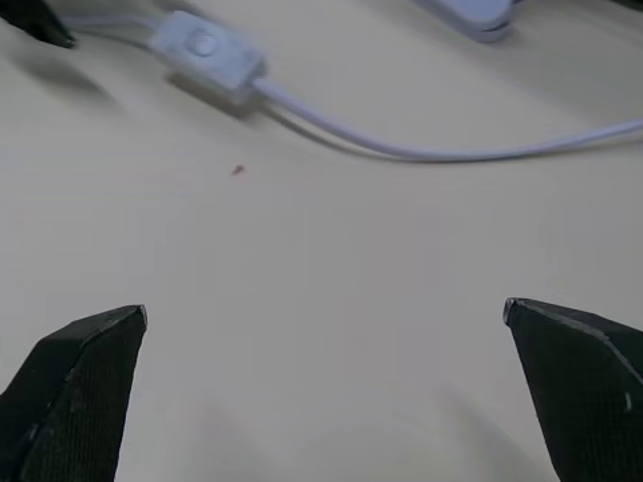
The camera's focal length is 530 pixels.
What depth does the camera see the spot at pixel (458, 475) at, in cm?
approximately 14.3 centimeters

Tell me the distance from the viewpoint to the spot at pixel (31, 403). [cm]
approximately 6.0 centimeters

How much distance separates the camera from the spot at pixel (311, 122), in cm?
approximately 26.9 centimeters

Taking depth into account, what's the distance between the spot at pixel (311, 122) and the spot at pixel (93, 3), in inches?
approximately 6.3 inches

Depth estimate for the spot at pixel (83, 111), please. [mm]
approximately 264 millimeters

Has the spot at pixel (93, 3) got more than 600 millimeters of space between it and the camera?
no

